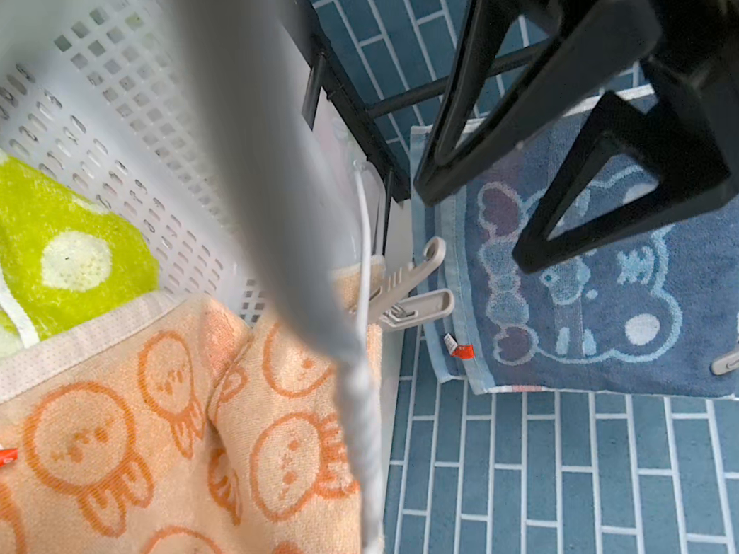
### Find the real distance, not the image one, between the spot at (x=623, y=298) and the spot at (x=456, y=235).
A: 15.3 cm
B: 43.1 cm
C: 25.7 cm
A

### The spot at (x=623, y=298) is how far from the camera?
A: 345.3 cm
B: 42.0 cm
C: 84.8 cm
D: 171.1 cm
B

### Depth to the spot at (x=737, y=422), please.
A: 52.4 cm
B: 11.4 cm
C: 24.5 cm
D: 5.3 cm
A

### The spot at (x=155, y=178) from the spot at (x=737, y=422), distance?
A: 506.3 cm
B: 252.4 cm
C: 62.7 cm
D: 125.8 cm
C

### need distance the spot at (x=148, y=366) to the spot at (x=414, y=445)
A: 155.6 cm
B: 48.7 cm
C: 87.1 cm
B

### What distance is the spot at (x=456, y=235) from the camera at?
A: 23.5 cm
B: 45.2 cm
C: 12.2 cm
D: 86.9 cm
B

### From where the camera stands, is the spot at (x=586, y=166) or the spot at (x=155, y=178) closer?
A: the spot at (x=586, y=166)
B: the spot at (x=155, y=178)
A

